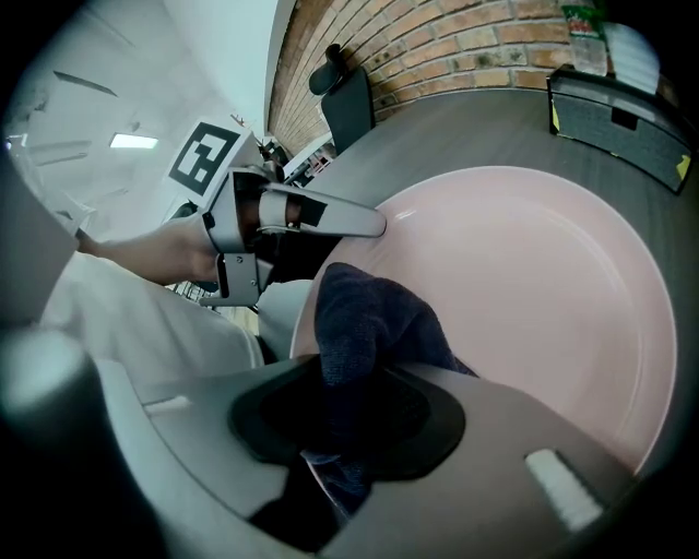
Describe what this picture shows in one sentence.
A fisheye view from a gripper shows a dark blue cloth held at the edge of a large pink plate on a grey table, with another gripper device touching the plate and a brick wall behind.

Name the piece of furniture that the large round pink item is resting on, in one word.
Table

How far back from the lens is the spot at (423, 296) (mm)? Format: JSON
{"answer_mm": 118}

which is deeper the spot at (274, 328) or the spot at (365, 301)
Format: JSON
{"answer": "spot at (274, 328)"}

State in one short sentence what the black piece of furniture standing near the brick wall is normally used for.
It is a chair, used for sitting on.

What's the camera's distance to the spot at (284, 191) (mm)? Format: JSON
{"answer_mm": 104}

